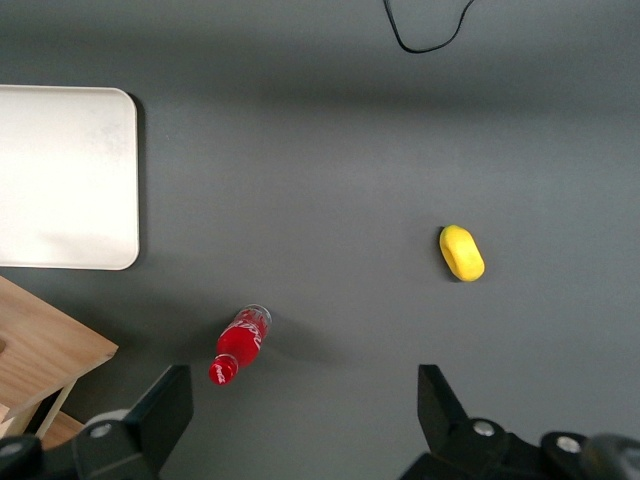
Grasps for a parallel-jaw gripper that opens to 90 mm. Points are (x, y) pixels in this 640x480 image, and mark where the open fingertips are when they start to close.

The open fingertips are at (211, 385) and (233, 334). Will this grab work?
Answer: Yes

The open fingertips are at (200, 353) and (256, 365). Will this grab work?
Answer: Yes

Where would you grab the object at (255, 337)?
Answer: [[205, 348], [254, 367]]

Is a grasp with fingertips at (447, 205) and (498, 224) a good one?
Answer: No

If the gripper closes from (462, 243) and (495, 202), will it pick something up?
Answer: No

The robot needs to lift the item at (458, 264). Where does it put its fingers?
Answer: [[437, 262], [481, 245]]

